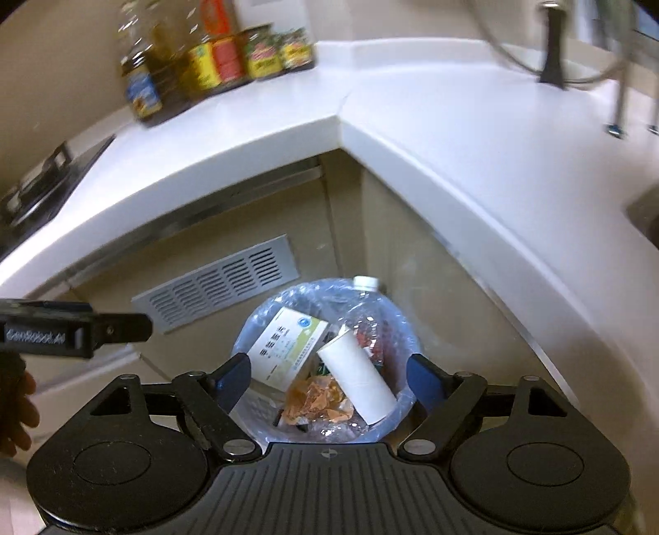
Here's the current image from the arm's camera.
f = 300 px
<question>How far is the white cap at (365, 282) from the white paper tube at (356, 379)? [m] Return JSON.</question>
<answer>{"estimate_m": 0.125}</answer>
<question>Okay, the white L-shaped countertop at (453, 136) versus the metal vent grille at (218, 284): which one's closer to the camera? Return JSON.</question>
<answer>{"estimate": "white L-shaped countertop"}</answer>
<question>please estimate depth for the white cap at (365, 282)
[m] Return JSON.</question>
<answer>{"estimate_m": 0.396}</answer>
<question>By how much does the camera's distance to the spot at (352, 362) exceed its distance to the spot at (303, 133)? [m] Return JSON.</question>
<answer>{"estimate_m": 0.078}</answer>
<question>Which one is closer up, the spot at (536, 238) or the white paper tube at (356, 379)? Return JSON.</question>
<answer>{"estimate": "spot at (536, 238)"}</answer>
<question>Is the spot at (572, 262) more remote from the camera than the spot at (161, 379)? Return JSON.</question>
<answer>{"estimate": false}</answer>
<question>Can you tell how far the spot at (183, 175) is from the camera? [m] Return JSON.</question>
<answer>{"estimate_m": 0.261}</answer>
